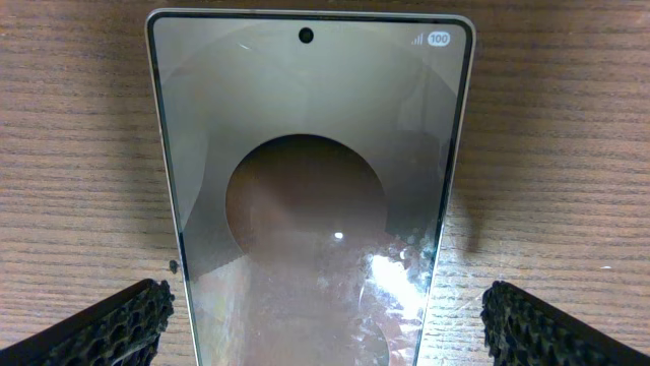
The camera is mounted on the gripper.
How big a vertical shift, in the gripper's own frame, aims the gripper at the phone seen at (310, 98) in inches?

up by 2.1

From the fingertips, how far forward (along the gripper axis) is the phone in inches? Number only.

0.6

